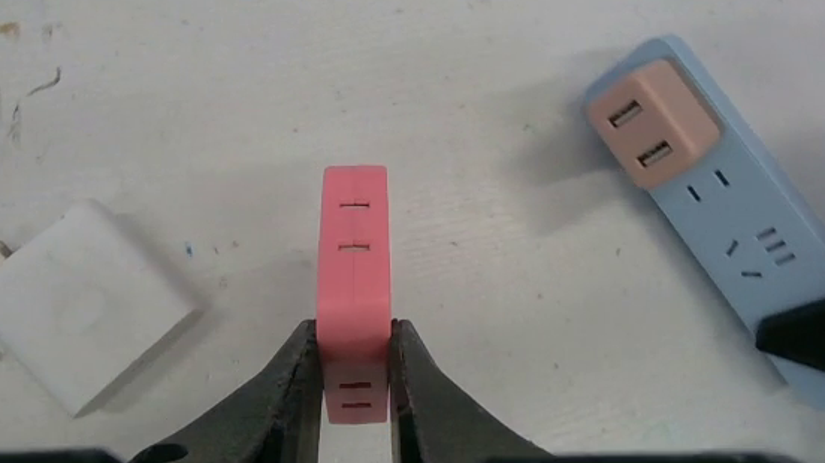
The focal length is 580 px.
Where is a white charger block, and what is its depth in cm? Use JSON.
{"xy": [82, 303], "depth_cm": 19.5}
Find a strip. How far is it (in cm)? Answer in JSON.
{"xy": [734, 221], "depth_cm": 24.1}
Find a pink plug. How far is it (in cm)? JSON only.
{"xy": [354, 274], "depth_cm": 13.6}
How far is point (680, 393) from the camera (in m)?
0.259
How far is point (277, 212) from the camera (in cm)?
24.3
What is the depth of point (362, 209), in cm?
15.0
